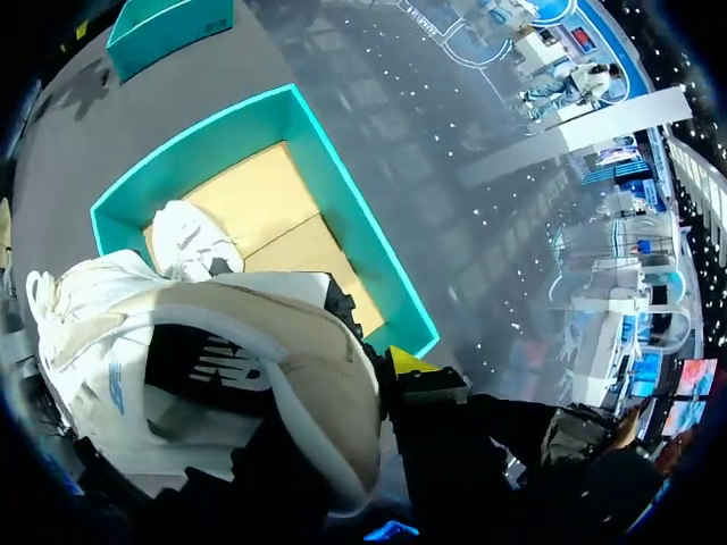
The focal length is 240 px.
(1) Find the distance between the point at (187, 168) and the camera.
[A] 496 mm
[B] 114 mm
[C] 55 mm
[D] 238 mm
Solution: [D] 238 mm
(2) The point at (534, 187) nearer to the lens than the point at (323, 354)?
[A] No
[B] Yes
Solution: [A] No
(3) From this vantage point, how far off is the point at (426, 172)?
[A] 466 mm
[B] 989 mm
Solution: [A] 466 mm
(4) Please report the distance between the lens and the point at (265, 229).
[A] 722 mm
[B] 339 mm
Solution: [B] 339 mm
